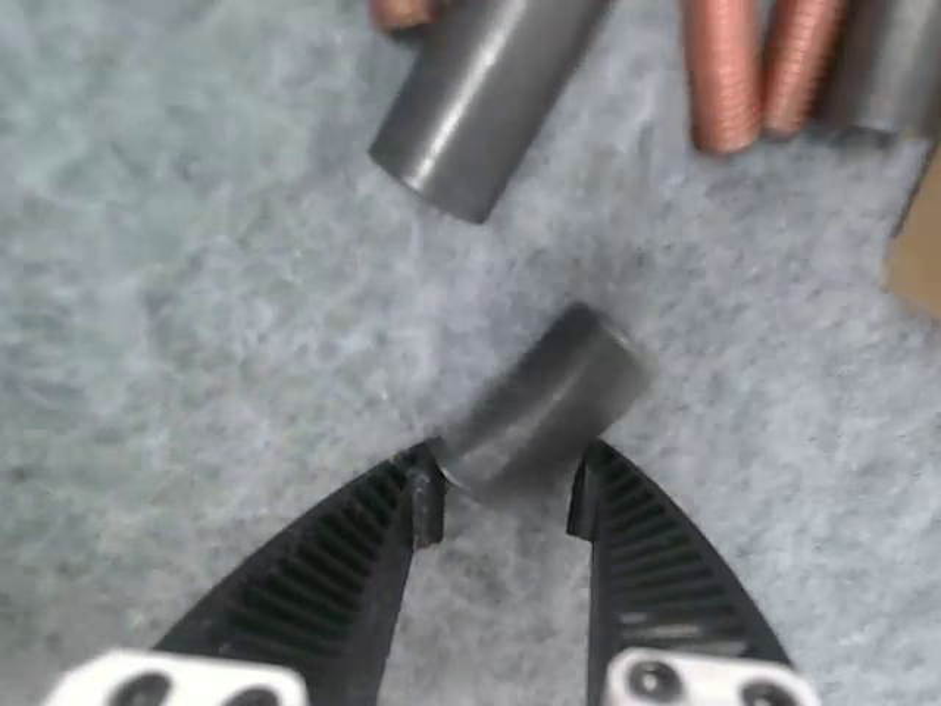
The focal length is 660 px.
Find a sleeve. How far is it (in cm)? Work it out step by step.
Location: (553, 390)
Endpoints: (464, 491), (625, 336)
Span in pixels = sqrt((625 - 464)^2 + (491 - 336)^2) = 223 px
Real span: about 3.5 cm
Distance from the camera = focal length * real span / span in pixels = 660 * 3.5 / 223 = 10.4 cm
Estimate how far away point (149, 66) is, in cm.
8.4
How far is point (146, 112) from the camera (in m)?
0.086
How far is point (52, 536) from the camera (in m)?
0.108
